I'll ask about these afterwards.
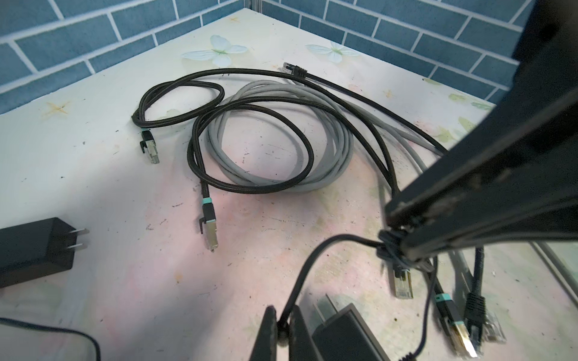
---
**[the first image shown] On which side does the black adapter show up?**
left

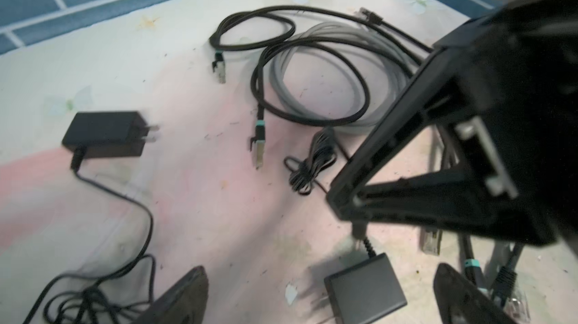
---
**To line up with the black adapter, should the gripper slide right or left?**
left

